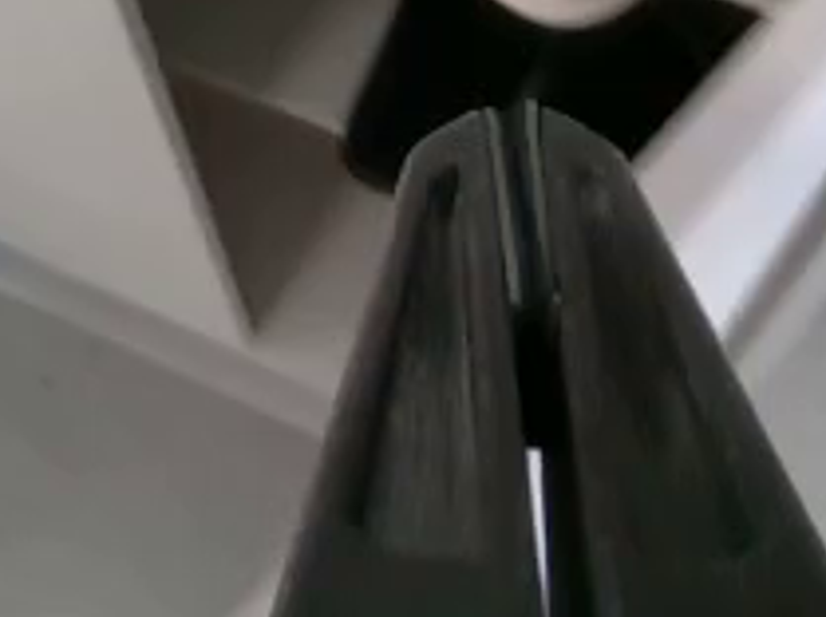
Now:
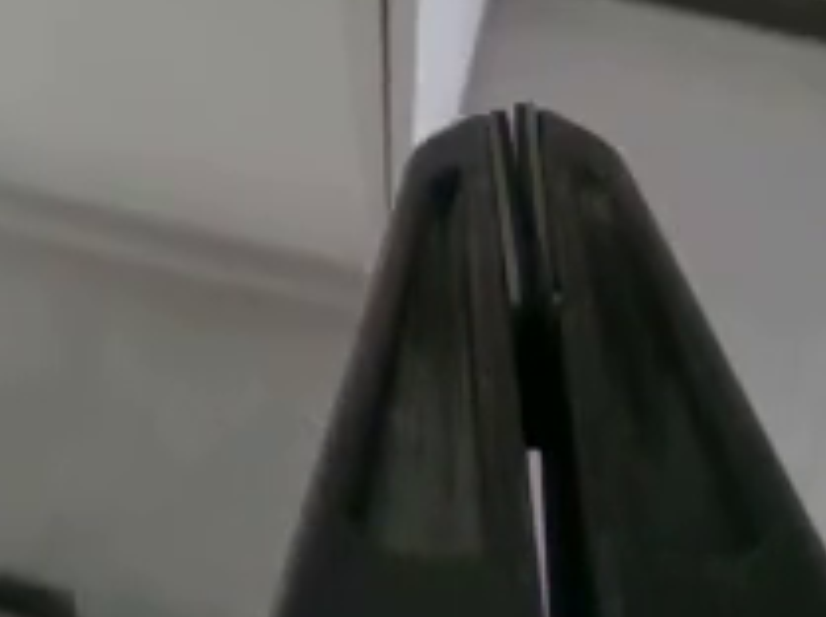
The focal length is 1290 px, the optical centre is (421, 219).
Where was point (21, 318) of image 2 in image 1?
[242, 490]
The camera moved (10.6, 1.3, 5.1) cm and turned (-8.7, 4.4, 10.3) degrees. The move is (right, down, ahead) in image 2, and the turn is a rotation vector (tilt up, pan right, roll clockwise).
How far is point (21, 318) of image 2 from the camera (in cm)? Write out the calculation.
In image 1: (242, 490)
Lens distortion: small
Corrected for the turn = (242, 490) rotated by (8.7, -4.4, -10.3) degrees = (179, 329)
Shift in x = 179 - 21 = 158 px
Pixels from centre = 179 - 421 = -242 px
Depth = (focal length · move right - pixels from centre · move ahead) / shift = (1290 · 10.6 - (-242) · 5.1) / 158 = (13674 - (-1234.2)) / 158 = 14908.2 / 158 = 94.4 cm
